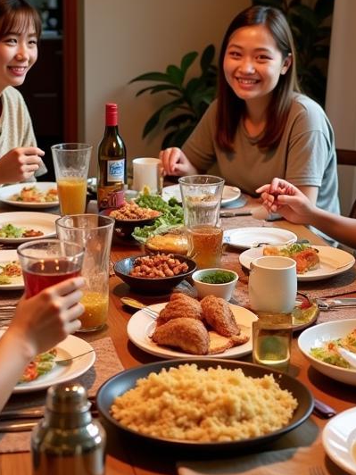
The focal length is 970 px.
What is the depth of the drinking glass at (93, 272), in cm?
176.5
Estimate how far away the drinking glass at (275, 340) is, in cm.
156.9
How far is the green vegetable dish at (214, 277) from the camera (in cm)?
189.1
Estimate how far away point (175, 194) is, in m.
2.832
